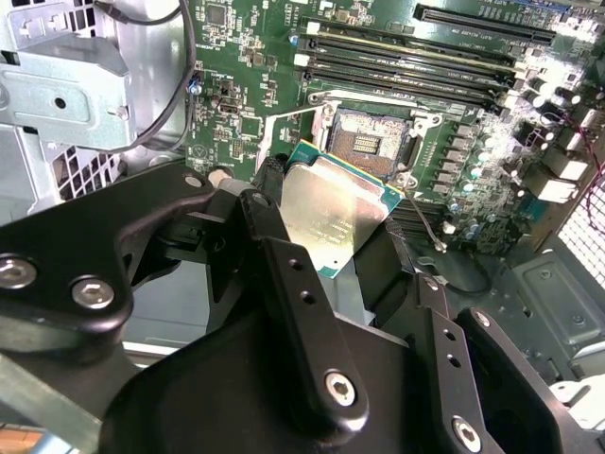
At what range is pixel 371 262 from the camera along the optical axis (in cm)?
14.5

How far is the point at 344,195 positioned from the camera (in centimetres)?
14.5

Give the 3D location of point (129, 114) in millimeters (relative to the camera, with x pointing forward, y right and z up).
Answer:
(211, -97, 62)

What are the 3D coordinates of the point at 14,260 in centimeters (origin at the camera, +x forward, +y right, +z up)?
(6.3, -4.9, -0.6)

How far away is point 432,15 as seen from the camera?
0.789ft

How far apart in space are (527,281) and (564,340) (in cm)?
5.6

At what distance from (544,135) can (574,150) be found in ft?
0.085

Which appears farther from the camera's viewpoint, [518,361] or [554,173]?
[554,173]

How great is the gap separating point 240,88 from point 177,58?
0.168 feet

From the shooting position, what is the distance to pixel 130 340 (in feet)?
0.715

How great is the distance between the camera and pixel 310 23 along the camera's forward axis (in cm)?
23.7

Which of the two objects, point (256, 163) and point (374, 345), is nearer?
point (374, 345)

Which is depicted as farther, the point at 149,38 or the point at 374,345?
the point at 149,38

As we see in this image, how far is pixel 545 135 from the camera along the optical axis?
279 millimetres

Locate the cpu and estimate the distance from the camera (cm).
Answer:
(337, 202), 14.7 cm

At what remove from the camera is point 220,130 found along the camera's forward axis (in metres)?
0.296

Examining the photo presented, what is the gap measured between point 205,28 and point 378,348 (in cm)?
24.7

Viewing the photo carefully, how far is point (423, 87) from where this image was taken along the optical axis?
271 mm
